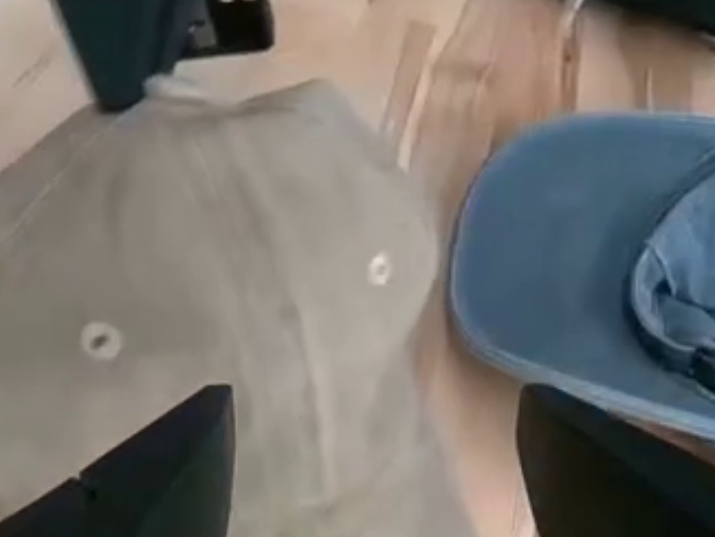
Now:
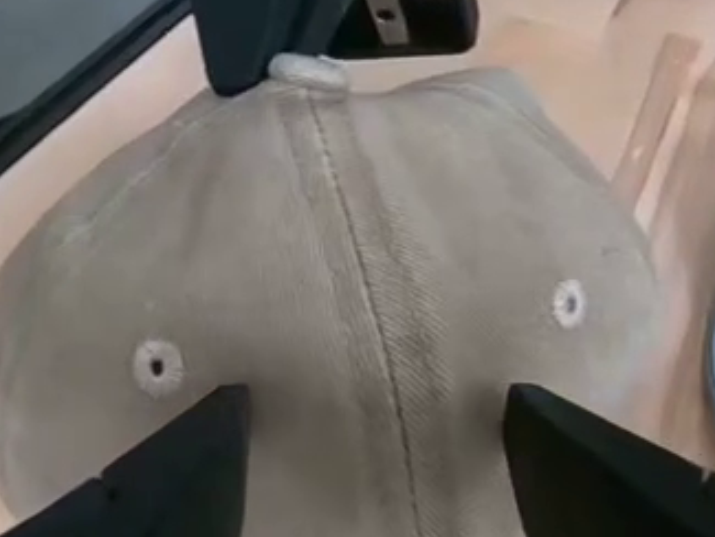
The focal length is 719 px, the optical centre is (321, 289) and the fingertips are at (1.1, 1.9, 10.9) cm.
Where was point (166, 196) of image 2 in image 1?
[78, 204]
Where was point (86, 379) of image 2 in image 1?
[41, 354]
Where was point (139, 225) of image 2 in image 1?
[62, 229]
